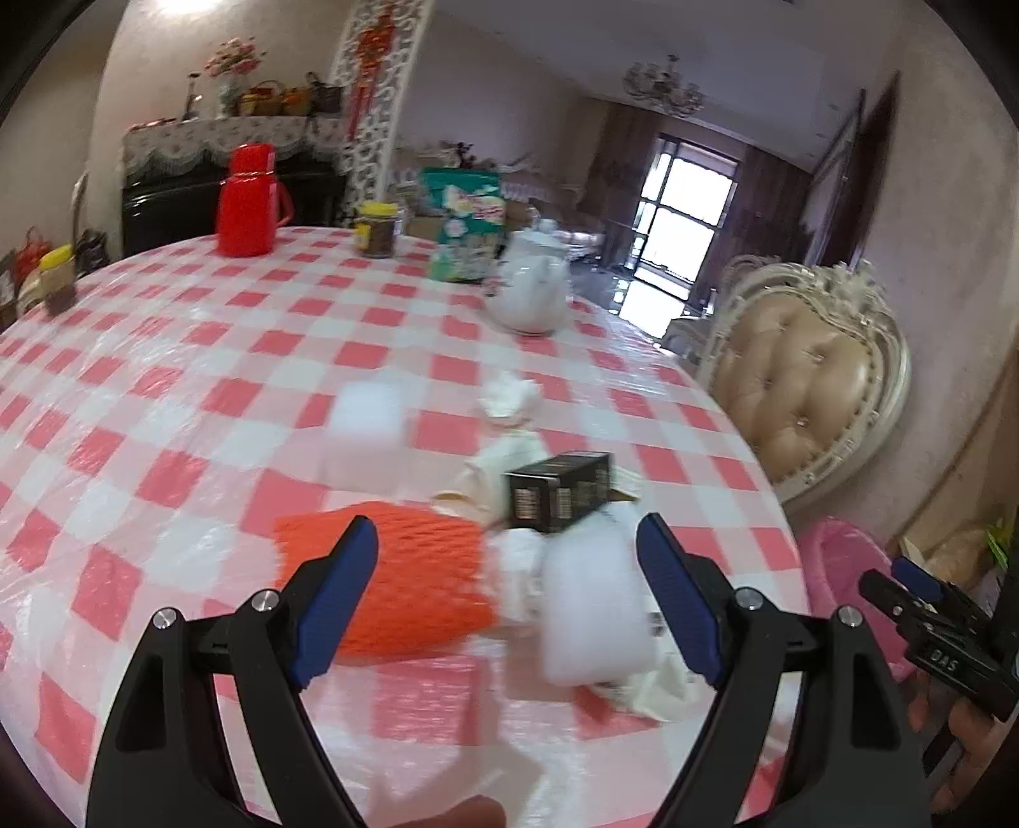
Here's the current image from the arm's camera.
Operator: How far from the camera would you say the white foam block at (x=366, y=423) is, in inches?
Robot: That's 9.7 in.
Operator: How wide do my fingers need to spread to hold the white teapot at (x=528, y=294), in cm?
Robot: 10.2 cm, roughly.
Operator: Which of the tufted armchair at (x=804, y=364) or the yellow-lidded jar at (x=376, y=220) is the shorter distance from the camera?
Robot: The tufted armchair sits closer.
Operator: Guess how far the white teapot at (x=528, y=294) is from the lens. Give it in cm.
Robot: It's 51.3 cm away.
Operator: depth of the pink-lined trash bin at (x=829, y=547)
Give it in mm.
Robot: Around 373 mm.
